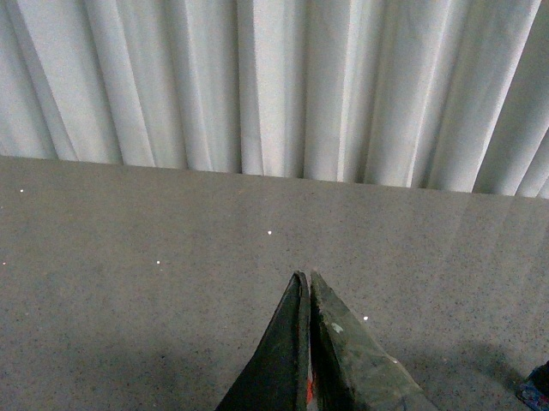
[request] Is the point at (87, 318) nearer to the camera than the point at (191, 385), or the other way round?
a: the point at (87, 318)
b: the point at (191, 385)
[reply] b: the point at (191, 385)
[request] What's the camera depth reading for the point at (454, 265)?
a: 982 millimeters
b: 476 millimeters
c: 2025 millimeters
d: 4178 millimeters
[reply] b: 476 millimeters
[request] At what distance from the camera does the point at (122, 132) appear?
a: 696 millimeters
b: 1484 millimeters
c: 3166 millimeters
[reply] a: 696 millimeters
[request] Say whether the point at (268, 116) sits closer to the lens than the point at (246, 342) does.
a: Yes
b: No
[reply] b: No
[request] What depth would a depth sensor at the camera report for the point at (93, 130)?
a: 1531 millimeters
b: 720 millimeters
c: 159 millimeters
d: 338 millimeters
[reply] b: 720 millimeters
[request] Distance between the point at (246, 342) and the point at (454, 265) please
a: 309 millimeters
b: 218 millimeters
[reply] a: 309 millimeters
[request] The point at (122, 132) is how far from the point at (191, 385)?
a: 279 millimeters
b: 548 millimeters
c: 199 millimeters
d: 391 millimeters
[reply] b: 548 millimeters
